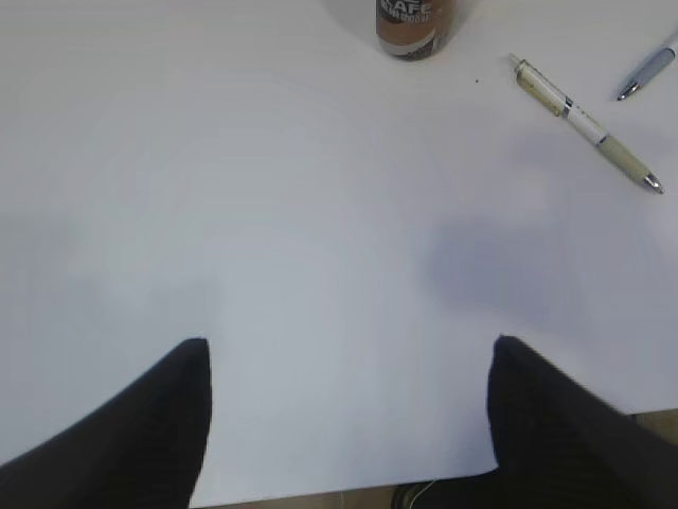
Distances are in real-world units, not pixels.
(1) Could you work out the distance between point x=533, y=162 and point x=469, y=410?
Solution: About 18.3 centimetres.
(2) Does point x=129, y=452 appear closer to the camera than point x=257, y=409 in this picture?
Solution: Yes.
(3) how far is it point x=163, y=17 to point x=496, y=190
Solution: About 30.6 centimetres.
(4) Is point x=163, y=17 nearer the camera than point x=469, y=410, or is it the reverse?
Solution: Point x=469, y=410.
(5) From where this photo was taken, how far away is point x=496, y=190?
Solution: About 38.3 centimetres.
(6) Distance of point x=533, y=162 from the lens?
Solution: About 38.7 centimetres.
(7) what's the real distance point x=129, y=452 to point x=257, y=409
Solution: About 28.5 centimetres.
